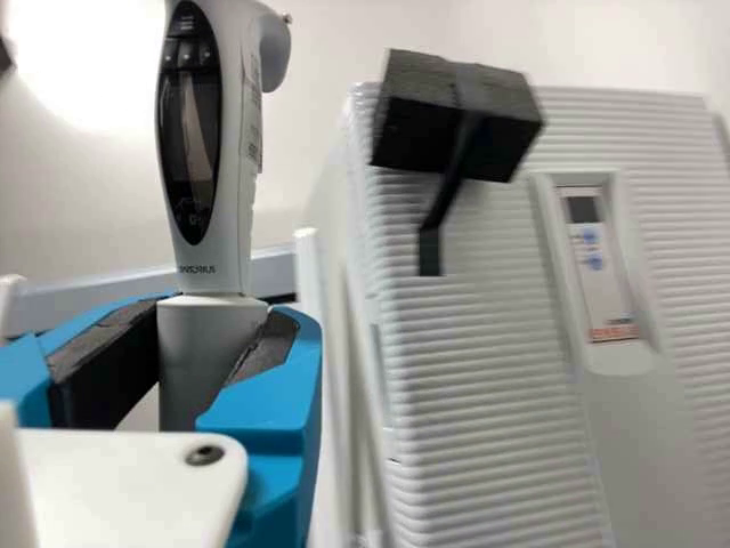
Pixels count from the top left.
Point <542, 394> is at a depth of 33.7 centimetres.
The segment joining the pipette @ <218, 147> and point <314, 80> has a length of 96.2 centimetres.
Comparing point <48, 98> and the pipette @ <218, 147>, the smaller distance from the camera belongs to the pipette @ <218, 147>.
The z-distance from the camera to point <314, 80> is 100.4 centimetres.
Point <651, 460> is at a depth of 34.7 centimetres.
